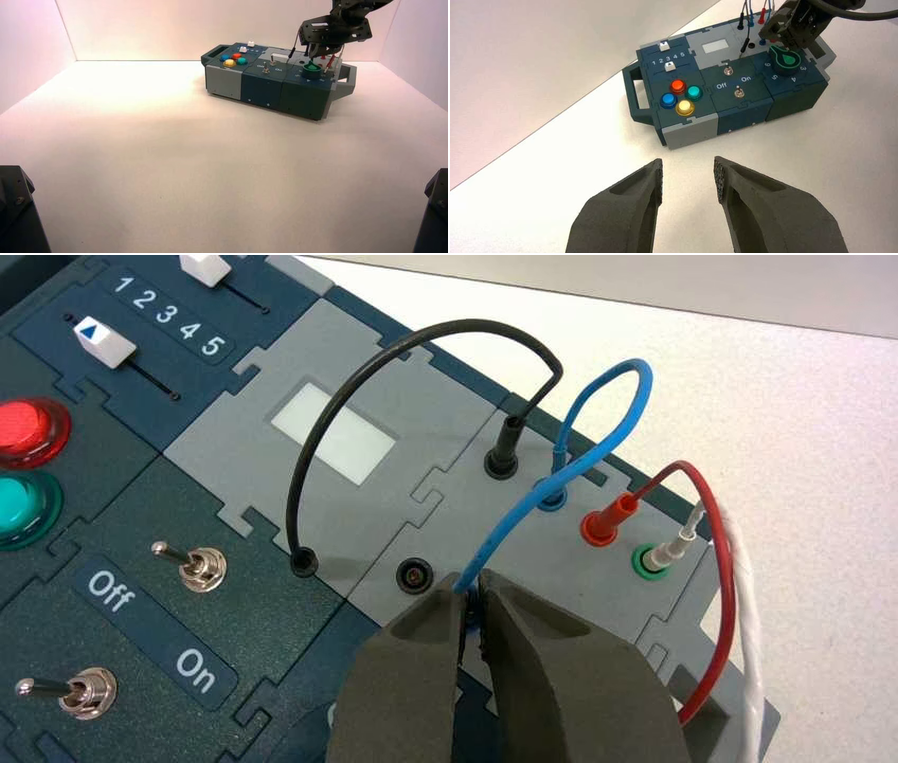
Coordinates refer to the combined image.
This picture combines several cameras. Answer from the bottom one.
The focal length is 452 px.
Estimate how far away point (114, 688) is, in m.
0.15
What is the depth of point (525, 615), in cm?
10.1
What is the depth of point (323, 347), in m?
0.20
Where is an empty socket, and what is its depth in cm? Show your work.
Position in the image: (412, 572)
Endpoints: (396, 576), (434, 576)
Size in the image = 434 - 396 = 38 px
Actual size: about 1.4 cm
Depth = focal length * actual size / size in the image = 452 * 1.4 / 38 = 16.7 cm
